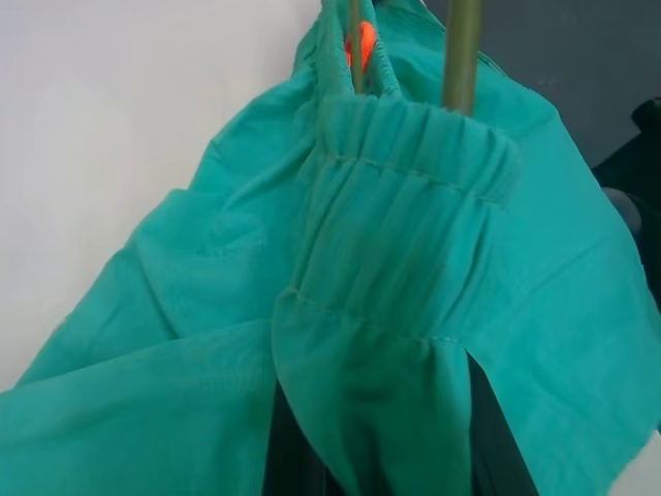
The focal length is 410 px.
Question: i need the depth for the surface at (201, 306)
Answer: Looks like 13.4 cm.

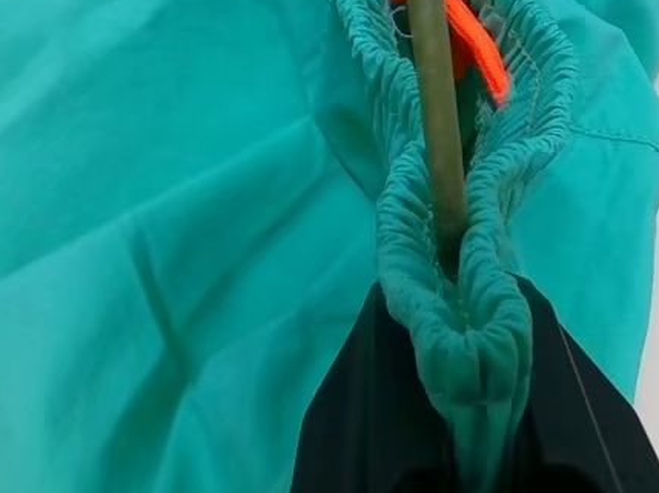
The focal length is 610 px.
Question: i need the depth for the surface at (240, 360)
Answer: Looks like 11.8 cm.

